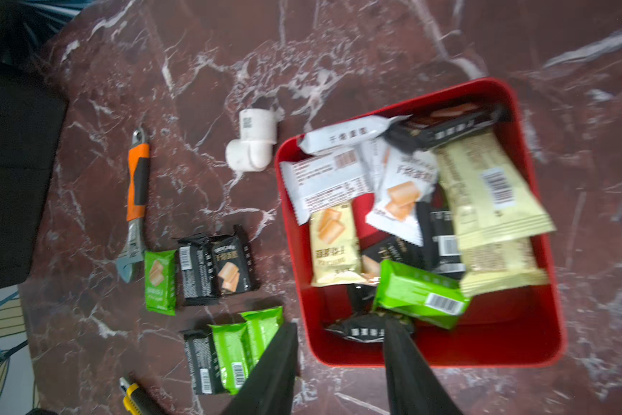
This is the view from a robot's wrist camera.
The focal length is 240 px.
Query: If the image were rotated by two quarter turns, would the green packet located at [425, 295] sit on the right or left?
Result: Left
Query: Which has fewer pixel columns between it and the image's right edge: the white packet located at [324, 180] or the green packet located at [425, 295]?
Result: The green packet
